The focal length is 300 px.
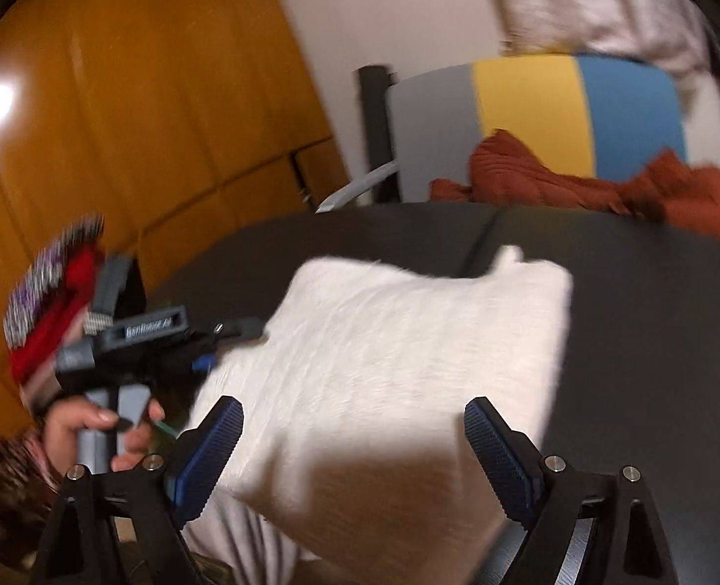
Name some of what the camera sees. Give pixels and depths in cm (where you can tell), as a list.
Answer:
- table (651, 337)
- cloth (403, 352)
- chair (526, 99): 78.4 cm
- rust-coloured garment (551, 178): 59.8 cm
- wooden wall (106, 114)

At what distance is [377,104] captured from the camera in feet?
4.005

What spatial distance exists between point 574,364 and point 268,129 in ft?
4.585

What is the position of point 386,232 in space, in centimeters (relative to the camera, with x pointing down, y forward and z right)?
(-10.2, 50.8, 4.5)

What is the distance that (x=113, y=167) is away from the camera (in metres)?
0.694

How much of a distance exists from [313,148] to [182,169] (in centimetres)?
71.5

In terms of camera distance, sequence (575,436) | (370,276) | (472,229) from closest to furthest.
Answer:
1. (575,436)
2. (370,276)
3. (472,229)

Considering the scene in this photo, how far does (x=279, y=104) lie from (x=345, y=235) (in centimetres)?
109.3

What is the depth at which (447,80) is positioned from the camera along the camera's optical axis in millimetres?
933

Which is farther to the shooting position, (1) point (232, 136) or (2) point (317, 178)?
(2) point (317, 178)

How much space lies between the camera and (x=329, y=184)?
1540 millimetres

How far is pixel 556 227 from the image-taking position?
0.365 m

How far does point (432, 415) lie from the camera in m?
0.130

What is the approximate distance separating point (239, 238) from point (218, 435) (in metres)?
0.820

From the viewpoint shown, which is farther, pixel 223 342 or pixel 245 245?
pixel 245 245

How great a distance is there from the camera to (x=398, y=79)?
3.932ft

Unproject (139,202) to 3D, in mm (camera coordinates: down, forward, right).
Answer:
(-319, 800, -743)

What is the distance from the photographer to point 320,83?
141.7 centimetres
